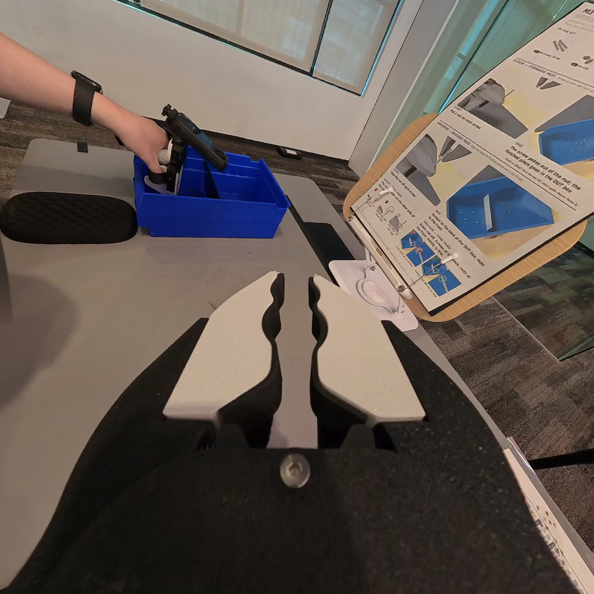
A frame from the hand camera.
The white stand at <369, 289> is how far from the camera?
0.603m
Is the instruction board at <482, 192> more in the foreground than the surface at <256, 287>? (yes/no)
No
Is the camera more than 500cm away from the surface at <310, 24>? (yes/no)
No
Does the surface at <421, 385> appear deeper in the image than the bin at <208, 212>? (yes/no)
No
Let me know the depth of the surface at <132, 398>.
0.065m
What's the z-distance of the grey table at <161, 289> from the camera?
0.429m
